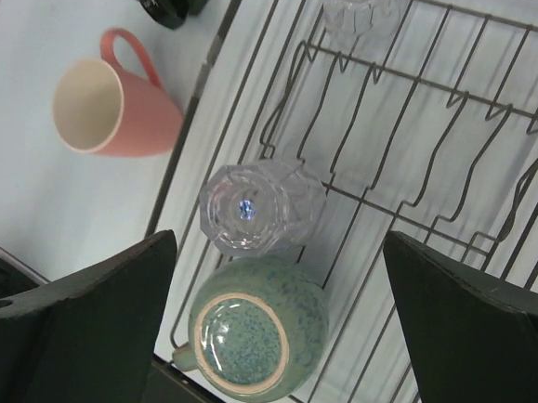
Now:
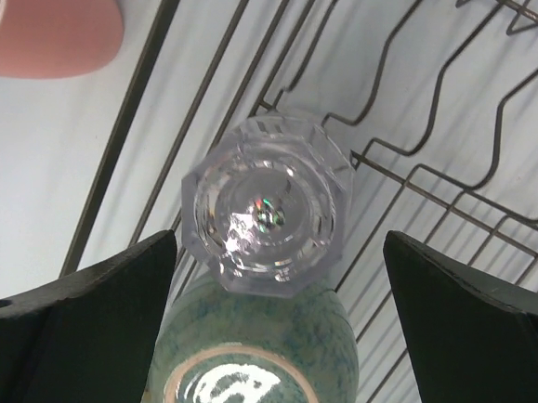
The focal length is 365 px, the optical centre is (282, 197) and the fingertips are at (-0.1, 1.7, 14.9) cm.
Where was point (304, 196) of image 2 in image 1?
[264, 197]
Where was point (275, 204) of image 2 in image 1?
[249, 203]
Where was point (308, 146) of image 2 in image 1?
[265, 169]
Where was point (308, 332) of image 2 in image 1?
[278, 286]
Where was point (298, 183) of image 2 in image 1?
[261, 190]
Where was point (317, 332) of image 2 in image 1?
[284, 287]
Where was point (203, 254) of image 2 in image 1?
[213, 234]
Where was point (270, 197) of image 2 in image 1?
[247, 199]
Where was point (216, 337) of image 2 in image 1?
[223, 288]
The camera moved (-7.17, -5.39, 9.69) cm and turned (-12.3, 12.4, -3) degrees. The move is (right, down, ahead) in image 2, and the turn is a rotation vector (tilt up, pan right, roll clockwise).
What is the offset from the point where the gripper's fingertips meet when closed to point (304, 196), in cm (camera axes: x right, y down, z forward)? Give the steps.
In image 1: (264, 197)
Lens distortion: small
With the camera's turn undone = (264, 197) rotated by (12.3, -12.4, 3) degrees = (183, 113)
Disparity in x = 183 - 304 = -121 px
Pixels from centre = 183 - 282 = -99 px
Depth = (focal length · move right - pixels from centre · move ahead) / disparity = (365 · (-7.17) - (-99) · 9.69) / (-121) = (-2617.05 - (-959.31)) / (-121) = -1657.74 / (-121) = 13.7 cm
Right of the camera = (x - centre x) · depth / focal length = (304 - 282) · 13.7 / 365 = 0.8 cm
Down from the camera = (y - centre y) · depth / focal length = (196 - 197) · 13.7 / 365 = 0.0 cm
Offset = (right, down, depth) - fingertips = (0.8, 0.0, 13.7) - (-0.1, 1.7, 14.9) = (0.9, -1.7, -1.2) cm
Would closing now pinch that exact spot? no
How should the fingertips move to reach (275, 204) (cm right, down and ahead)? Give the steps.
In image 1: (249, 203)
Lens distortion: small
With the camera's turn undone = (249, 203) rotated by (12.3, -12.4, 3) degrees = (166, 118)
Disparity in x = 166 - 275 = -109 px
Pixels from centre = 166 - 282 = -116 px
Depth = (focal length · move right - pixels from centre · move ahead) / disparity = (365 · (-7.17) - (-116) · 9.69) / (-109) = (-2617.05 - (-1124.04)) / (-109) = -1493.01 / (-109) = 13.7 cm
Right of the camera = (x - centre x) · depth / focal length = (275 - 282) · 13.7 / 365 = -0.3 cm
Down from the camera = (y - centre y) · depth / focal length = (204 - 197) · 13.7 / 365 = 0.3 cm
Offset = (right, down, depth) - fingertips = (-0.3, 0.3, 13.7) - (-0.1, 1.7, 14.9) = (-0.2, -1.4, -1.2) cm
Would closing now pinch that exact spot? maybe
